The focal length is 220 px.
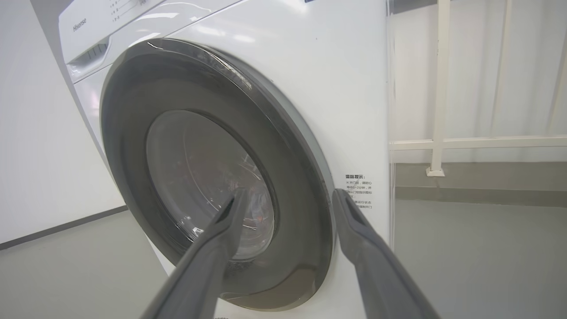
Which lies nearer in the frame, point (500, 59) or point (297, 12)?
point (297, 12)

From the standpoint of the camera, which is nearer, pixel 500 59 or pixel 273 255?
pixel 273 255

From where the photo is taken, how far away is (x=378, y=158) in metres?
0.229

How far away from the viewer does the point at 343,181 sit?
25.7 centimetres

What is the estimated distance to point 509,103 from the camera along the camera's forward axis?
764 mm

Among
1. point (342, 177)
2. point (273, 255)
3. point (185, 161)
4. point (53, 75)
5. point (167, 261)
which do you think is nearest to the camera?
point (342, 177)

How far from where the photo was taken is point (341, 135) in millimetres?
237

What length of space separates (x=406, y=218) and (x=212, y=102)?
0.844 m

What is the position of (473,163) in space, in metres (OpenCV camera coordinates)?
(0.832, 0.020, 0.916)

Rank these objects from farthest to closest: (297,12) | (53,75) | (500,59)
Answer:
(53,75)
(500,59)
(297,12)

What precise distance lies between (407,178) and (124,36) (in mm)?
1027

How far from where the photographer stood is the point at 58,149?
4.336 ft

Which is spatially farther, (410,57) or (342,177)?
(410,57)

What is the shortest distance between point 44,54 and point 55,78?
0.447 feet

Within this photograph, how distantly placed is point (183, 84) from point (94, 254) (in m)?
1.266

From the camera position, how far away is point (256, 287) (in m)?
0.355

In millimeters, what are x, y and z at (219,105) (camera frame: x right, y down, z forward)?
(-75, -64, 261)

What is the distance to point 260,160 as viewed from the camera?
0.868 feet

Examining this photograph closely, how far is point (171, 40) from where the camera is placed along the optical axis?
246mm

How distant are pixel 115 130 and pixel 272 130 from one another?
32.7 cm

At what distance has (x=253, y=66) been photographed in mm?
250

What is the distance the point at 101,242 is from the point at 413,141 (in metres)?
1.654

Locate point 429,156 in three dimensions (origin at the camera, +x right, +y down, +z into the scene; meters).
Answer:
(0.642, -0.011, 0.933)
